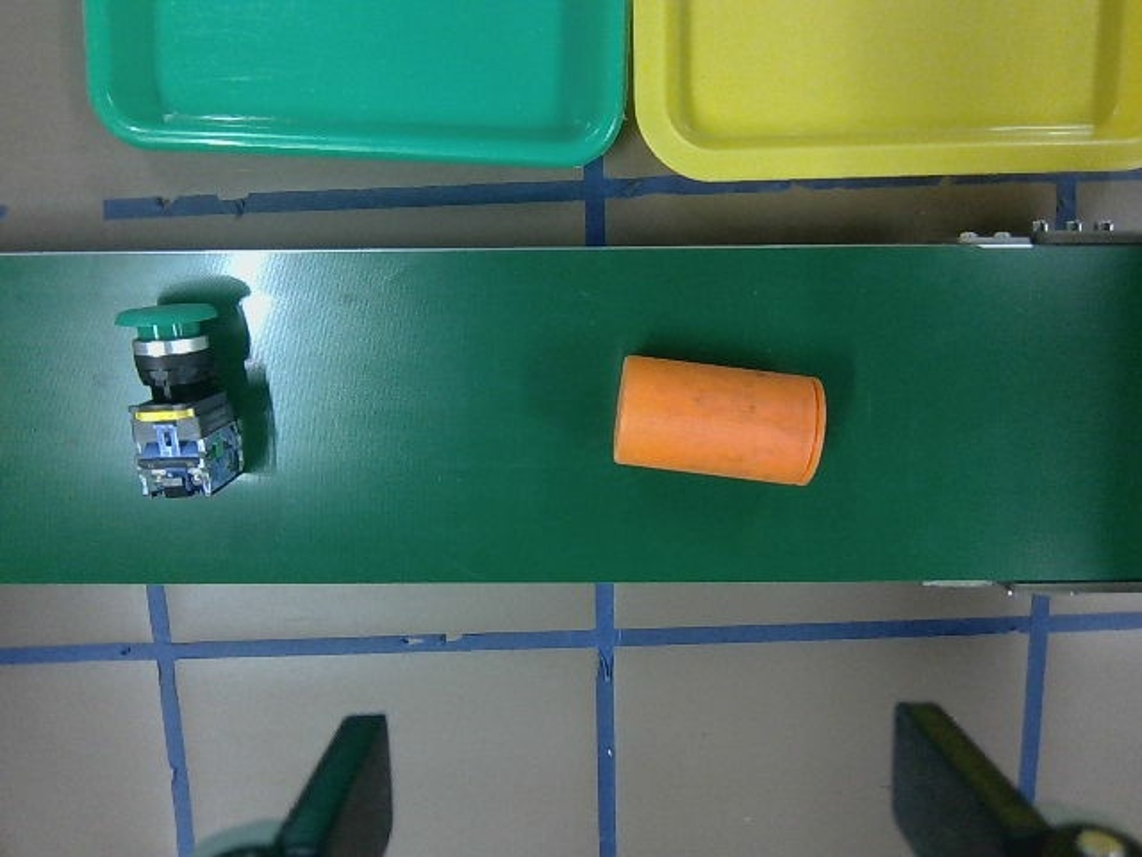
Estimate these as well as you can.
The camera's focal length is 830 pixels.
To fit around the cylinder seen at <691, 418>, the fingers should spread 4.4 centimeters.
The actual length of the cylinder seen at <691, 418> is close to 8.2 centimeters.
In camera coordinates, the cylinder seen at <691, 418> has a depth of 33.6 centimeters.
